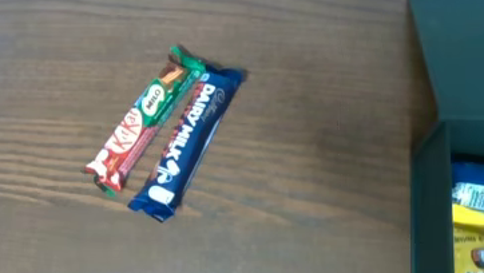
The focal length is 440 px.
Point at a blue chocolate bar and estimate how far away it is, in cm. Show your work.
Location: (158, 198)
Edge pixels: (148, 214), (228, 70)
Size in the image = √((228 − 148)² + (214 − 70)²) = 165 px
Physical size ≈ 14.2 cm
Depth = focal length × physical size / size in the image = 440 × 14.2 / 165 = 37.9 cm
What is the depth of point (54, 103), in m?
0.41
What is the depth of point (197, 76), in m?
0.39
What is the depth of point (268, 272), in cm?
34.7
